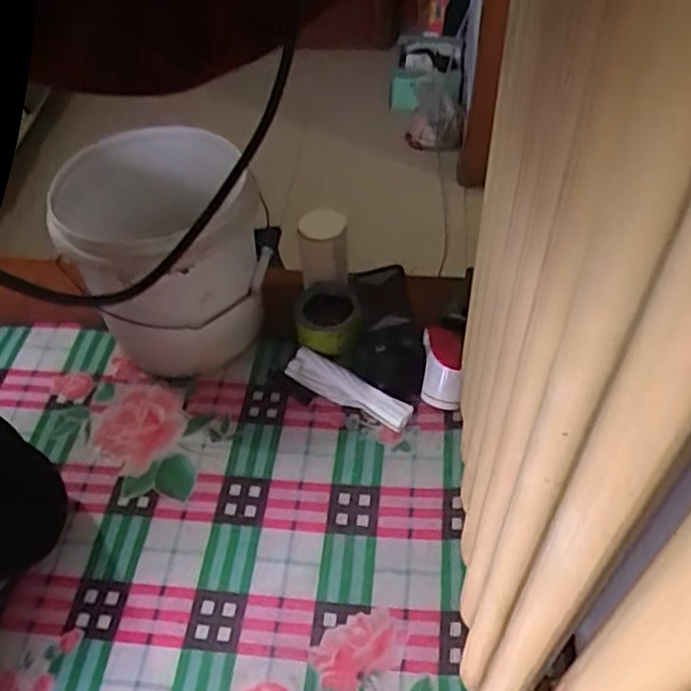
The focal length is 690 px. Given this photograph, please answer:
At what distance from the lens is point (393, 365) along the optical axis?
2.978 feet

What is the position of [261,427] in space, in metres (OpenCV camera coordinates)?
(-0.112, 0.109, 0.920)

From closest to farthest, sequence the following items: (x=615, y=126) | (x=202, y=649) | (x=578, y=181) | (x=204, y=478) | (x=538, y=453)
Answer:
1. (x=538, y=453)
2. (x=615, y=126)
3. (x=578, y=181)
4. (x=202, y=649)
5. (x=204, y=478)

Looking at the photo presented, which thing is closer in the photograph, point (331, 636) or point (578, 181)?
point (578, 181)

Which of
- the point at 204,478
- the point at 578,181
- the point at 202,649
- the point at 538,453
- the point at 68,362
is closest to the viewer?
the point at 538,453

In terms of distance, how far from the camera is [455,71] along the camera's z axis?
200.5 cm

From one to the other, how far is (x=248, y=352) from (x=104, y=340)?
0.715 ft

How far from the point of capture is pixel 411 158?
205.4 centimetres

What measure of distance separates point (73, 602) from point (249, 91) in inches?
44.32

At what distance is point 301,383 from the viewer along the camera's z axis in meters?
0.96

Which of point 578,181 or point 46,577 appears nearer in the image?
point 578,181

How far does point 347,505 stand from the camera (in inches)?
33.12

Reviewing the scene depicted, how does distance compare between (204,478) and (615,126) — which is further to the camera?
(204,478)

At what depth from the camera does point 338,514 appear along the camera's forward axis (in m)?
0.83

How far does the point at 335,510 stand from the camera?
83.6 centimetres

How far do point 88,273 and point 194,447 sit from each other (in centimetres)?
25.7

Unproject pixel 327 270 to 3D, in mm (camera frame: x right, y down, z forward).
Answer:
(-27, -109, 1008)

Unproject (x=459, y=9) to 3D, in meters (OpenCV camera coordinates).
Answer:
(0.310, -0.917, 1.883)

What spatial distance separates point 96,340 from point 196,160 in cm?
30.0

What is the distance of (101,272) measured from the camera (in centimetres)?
82.0

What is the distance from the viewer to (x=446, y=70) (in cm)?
203.3

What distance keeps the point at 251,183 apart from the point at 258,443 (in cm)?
34.2

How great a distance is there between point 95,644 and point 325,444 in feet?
1.14
